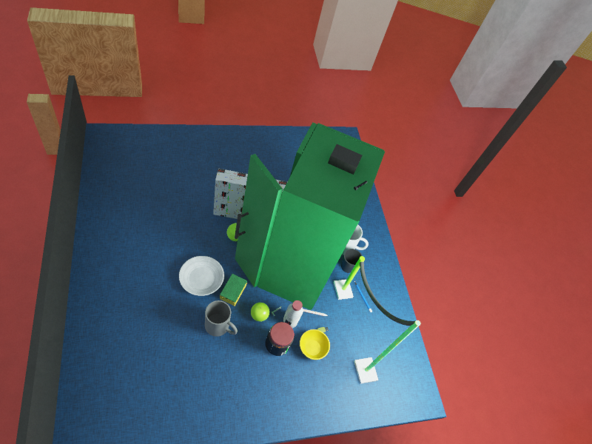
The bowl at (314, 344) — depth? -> The bowl at (314, 344) sits about 150 centimeters away.
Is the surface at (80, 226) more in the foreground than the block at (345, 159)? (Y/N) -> N
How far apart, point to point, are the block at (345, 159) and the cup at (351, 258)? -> It's about 58 centimeters.
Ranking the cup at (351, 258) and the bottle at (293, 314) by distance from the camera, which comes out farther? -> The cup is further away.
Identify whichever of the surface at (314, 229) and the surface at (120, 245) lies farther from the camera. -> The farther one is the surface at (120, 245).
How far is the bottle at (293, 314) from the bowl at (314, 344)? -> Roughly 15 centimeters in a straight line.
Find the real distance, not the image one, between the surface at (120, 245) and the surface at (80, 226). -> It comes to 16 centimeters.
